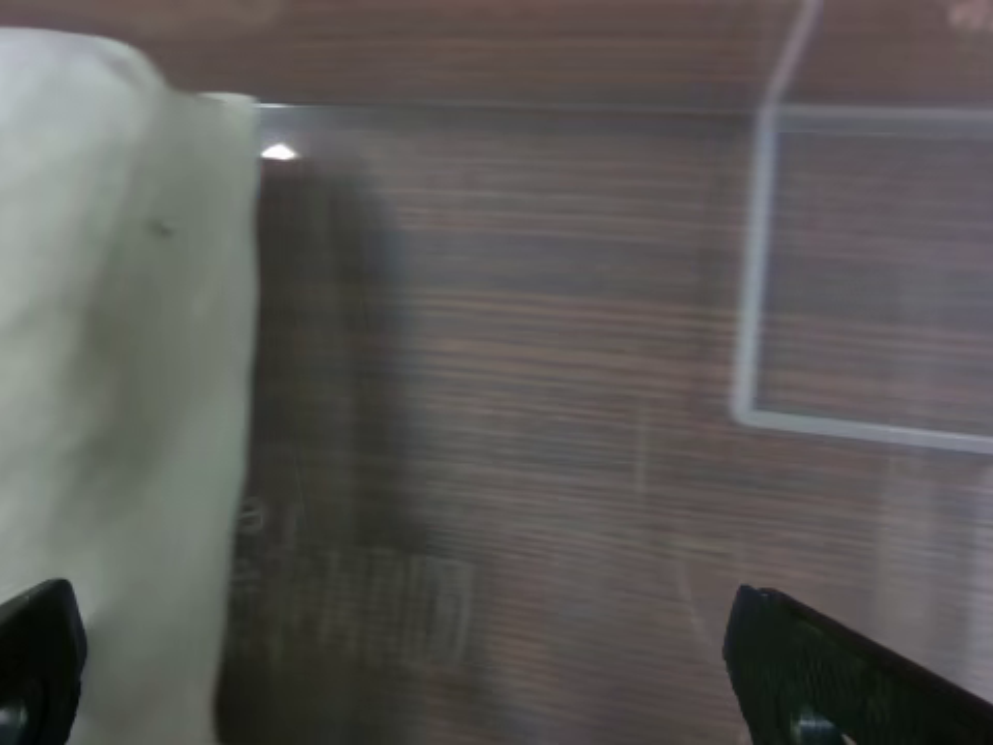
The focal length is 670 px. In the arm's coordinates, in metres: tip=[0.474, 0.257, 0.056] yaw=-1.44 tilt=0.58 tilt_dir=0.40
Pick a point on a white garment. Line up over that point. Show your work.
White garment: at (9, 193)
Going straight down, the gripper lands at: (465, 555)
Gap right in the image ≈ -0.069 m
Gap up in the image ≈ 0.065 m
Image right, in the arm's axes = (cos(yaw), sin(yaw)) = (cos(-1.44), sin(-1.44)) = (0.130, -0.991)
Image up, in the arm's axes = (-sin(yaw), cos(yaw)) = (0.991, 0.130)
Move = gap right · image right + gap up · image up = -0.069 · (0.130, -0.991) + 0.065 · (0.991, 0.130) = (0.055, 0.077) m
Target = tip + move = (0.474, 0.257) + (0.055, 0.077) = (0.529, 0.334) m
Length of the move = √(0.055² + 0.077²) = 0.095 m
Lined up to begin with (within 0.02 m)? 0.095 ≥ 0.02, so no
